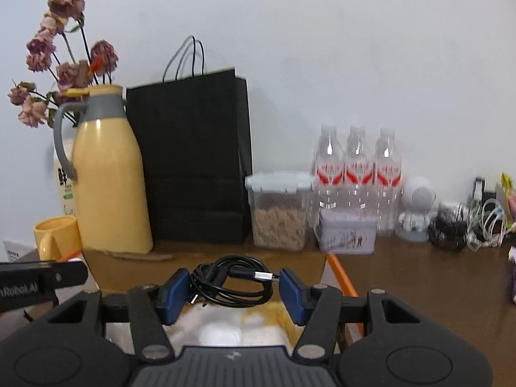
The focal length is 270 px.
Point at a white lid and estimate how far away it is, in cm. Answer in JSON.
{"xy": [278, 181], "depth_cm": 43.2}
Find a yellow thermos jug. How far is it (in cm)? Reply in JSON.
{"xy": [104, 170], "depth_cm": 38.6}
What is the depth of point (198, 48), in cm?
51.8
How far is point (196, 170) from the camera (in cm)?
48.9
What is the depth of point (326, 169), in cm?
48.8
